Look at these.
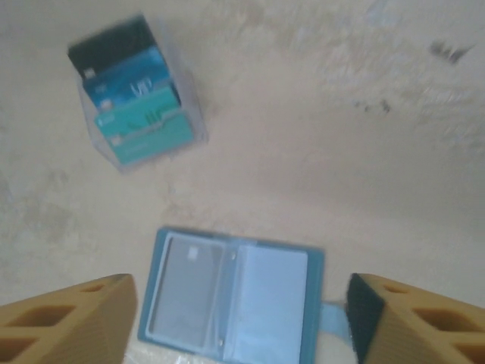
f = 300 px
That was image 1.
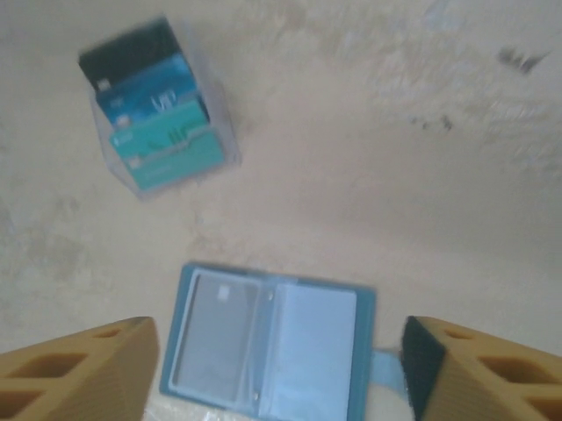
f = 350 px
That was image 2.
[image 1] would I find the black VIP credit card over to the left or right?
Left.

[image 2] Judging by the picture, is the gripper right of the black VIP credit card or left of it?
Right.

